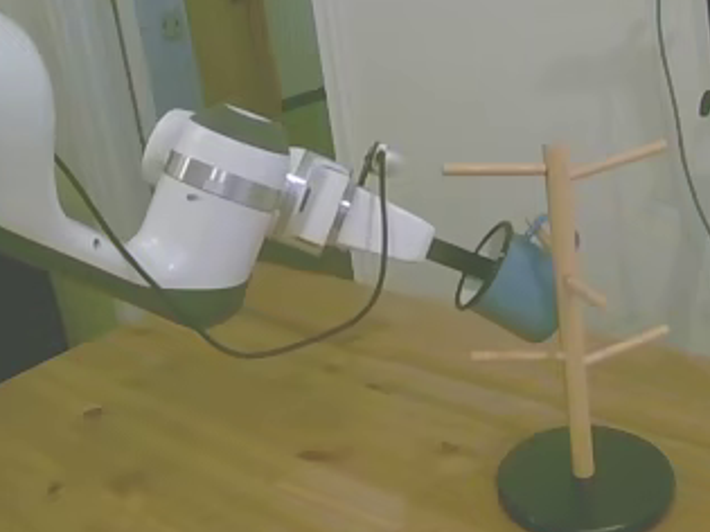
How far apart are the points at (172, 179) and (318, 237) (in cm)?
12.8
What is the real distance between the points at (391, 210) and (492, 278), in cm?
14.9
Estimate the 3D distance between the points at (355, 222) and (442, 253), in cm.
11.6
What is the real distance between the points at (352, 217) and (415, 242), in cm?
5.6
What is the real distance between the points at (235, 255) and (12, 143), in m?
0.206
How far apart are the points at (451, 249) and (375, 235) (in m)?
0.111
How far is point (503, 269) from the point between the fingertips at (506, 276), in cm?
1.1
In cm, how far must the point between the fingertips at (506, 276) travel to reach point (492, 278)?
1.8
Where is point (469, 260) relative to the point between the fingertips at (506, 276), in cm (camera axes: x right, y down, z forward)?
-3.5, -1.7, -1.6
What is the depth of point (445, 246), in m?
0.805
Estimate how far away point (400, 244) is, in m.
0.720
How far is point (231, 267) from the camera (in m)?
0.690
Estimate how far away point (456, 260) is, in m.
0.808
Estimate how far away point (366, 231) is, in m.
0.722
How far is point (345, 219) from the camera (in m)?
0.729
